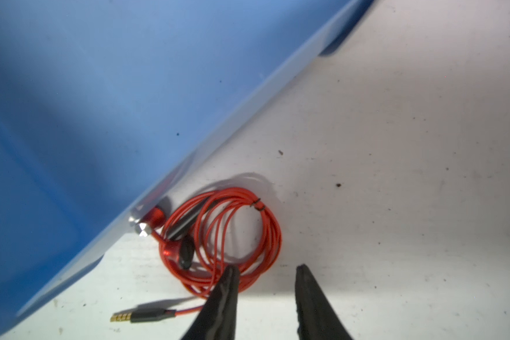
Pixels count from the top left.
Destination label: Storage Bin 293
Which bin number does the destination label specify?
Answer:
The destination label specifies bin number 293.
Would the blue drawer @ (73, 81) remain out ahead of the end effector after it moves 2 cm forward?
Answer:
Yes
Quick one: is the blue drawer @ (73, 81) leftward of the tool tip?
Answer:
Yes
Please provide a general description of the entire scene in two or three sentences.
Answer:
A coiled pair of red earphones with a black plug lies on a pale, speckled surface. A blue container occupies the upper left of the view and partly overhangs the earphones. Two dark gripper fingers are visible at the bottom edge.
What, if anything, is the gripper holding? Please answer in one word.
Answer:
Nothing
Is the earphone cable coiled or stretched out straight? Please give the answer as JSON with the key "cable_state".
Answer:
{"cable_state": "coiled"}
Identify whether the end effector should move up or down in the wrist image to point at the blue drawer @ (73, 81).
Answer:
Up
